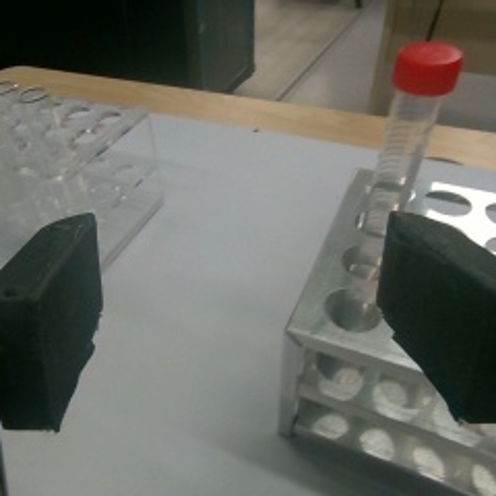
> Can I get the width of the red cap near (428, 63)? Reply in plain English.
The width across the red cap near (428, 63) works out to 2.0 cm.
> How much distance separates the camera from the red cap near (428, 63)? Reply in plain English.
Relative to the camera, the red cap near (428, 63) sits at a depth of 14.5 cm.
